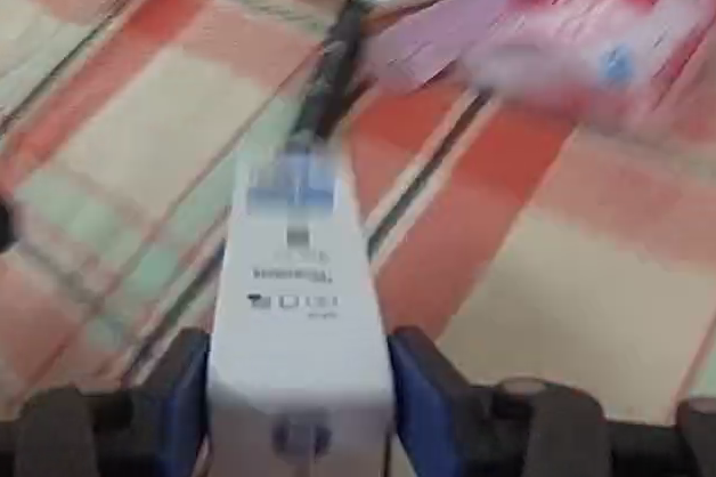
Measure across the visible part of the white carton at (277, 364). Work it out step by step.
Real span ≈ 2.5 cm
Opposite edges: (208, 364), (390, 364)
Apparent span = 390 − 208 = 182 px
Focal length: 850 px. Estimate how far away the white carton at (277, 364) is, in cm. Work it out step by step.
Distance = focal length × real span / apparent span = 850 × 2.5 / 182 = 11.7 cm
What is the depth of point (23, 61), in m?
0.444
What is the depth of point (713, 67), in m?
0.299
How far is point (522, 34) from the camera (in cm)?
30.2
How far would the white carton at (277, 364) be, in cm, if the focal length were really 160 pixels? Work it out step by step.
Distance = focal length × real span / apparent span = 160 × 2.5 / 182 = 2.2 cm
